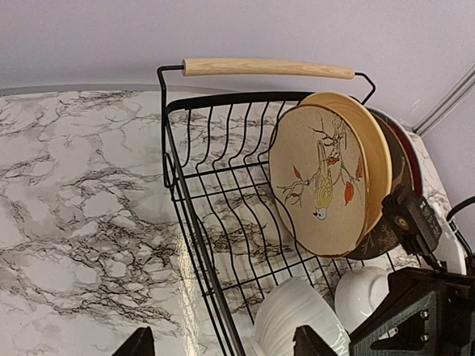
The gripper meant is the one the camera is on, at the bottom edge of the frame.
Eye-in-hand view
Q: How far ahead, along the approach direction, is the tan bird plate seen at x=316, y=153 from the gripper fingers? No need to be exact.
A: The tan bird plate seen at x=316, y=153: 26 centimetres.
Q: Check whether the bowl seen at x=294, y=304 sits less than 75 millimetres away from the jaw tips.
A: no
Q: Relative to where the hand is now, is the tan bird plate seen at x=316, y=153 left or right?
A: Going by the photo, right.
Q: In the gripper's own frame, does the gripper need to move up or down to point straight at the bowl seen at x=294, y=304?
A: You'd move down.
